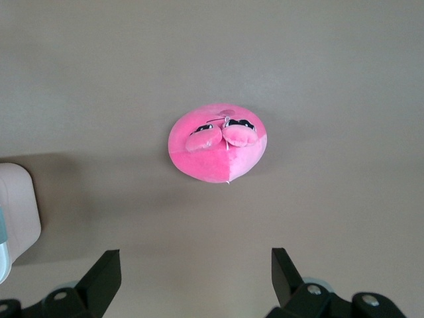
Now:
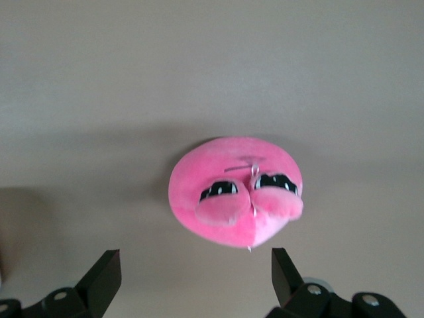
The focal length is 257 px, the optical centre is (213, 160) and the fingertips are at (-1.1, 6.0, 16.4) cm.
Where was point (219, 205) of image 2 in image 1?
[202, 136]
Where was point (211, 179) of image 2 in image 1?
[197, 127]
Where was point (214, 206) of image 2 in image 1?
[199, 137]
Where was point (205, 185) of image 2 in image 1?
[192, 131]
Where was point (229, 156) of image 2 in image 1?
[210, 113]
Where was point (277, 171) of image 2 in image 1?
[242, 118]
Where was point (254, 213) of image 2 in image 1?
[227, 148]
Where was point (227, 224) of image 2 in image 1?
[205, 145]
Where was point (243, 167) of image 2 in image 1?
[219, 119]
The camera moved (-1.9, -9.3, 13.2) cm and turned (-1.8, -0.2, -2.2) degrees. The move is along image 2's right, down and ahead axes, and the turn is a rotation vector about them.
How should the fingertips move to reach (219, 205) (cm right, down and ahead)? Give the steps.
In image 1: (202, 136)
Lens distortion: small
Without the rotation = (202, 136) rotated by (1.8, 0.2, 2.2) degrees = (204, 127)
Disparity in y = 127 - 205 = -78 px
Pixels from centre = 127 - 160 = -33 px
Depth = (focal length · move down - pixels from centre · move ahead) / disparity = (257 · (-9.3) - (-33) · 13.2) / (-78) = (-2390.1 - (-435.6)) / (-78) = -1954.5 / (-78) = 25.1 cm
Right of the camera = (x - centre x) · depth / focal length = (219 - 213) · 25.1 / 257 = 0.6 cm
Down from the camera = (y - centre y) · depth / focal length = (205 - 160) · 25.1 / 257 = 4.4 cm
From the fingertips = (right, down, depth) - fingertips = (0.6, 4.4, 25.1) - (-1.1, 6.0, 16.4) = (1.7, -1.6, 8.7) cm
If I closed now, would that point be between the fingertips? no
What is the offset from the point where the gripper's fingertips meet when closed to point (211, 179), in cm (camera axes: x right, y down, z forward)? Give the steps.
In image 1: (197, 127)
Lens distortion: small
Without the rotation = (197, 127) rotated by (1.8, 0.2, 2.2) degrees = (199, 118)
Disparity in y = 118 - 179 = -61 px
Pixels from centre = 118 - 160 = -42 px
Depth = (focal length · move down - pixels from centre · move ahead) / disparity = (257 · (-9.3) - (-42) · 13.2) / (-61) = (-2390.1 - (-554.4)) / (-61) = -1835.7 / (-61) = 30.1 cm
Right of the camera = (x - centre x) · depth / focal length = (211 - 213) · 30.1 / 257 = -0.2 cm
Down from the camera = (y - centre y) · depth / focal length = (179 - 160) · 30.1 / 257 = 2.2 cm
From the fingertips = (right, down, depth) - fingertips = (-0.2, 2.2, 30.1) - (-1.1, 6.0, 16.4) = (0.9, -3.8, 13.7) cm
If I closed now, would that point be between the fingertips? no
